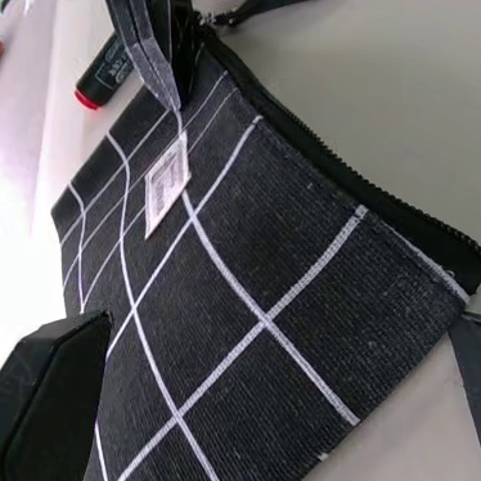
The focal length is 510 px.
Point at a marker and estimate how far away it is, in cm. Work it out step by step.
Position in the image: (99, 76)
Endpoints: (91, 63), (120, 84)
Size in pixels = √((120 - 91)² + (84 - 63)²) = 36 px
Physical size ≈ 1.8 cm
Depth = focal length · physical size / size in pixels = 510 · 1.8 / 36 = 25.5 cm
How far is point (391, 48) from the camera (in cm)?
14.2
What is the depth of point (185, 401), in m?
0.14
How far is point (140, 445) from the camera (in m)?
0.15
